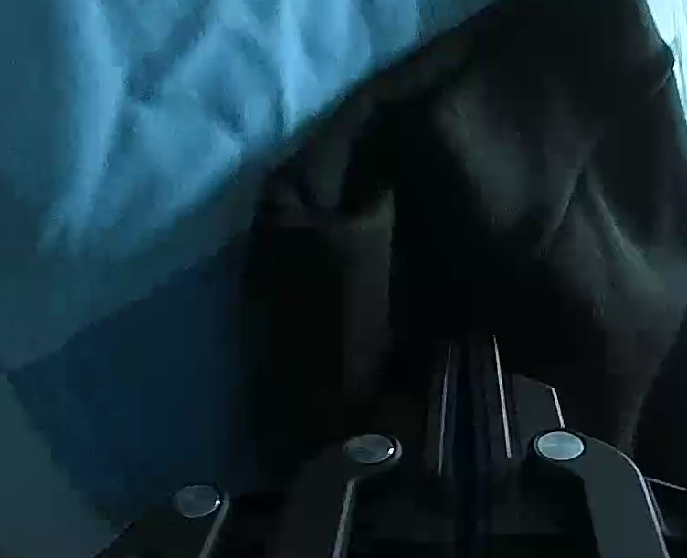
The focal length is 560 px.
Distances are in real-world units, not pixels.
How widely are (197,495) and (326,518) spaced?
0.023m

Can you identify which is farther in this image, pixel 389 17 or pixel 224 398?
pixel 389 17

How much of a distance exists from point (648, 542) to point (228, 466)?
0.086 m

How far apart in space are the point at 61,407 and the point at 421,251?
0.088 metres

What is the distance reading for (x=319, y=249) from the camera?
0.355 feet

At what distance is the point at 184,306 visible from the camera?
10.6cm

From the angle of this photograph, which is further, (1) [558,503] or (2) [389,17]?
(2) [389,17]

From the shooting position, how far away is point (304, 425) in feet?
0.405

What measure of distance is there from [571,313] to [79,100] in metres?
0.125

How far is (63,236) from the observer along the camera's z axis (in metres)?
0.086

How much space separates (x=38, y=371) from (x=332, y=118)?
0.083m

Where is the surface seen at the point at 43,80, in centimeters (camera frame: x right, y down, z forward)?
(-5.1, -2.9, 7.8)

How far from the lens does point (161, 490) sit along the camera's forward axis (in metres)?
0.106

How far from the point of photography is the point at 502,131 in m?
0.138

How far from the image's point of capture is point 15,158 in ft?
0.254

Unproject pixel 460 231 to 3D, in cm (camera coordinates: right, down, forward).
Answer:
(2.7, -1.1, 12.9)

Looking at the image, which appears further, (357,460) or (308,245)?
(308,245)

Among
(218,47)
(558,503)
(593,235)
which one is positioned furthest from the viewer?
(593,235)

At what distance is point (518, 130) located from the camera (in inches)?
5.57

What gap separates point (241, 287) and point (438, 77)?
76 mm

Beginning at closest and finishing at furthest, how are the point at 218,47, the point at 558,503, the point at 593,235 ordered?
the point at 558,503, the point at 218,47, the point at 593,235

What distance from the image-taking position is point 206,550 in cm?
7.3

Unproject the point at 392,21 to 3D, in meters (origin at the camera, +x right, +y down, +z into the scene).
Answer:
(0.011, -0.068, 0.137)
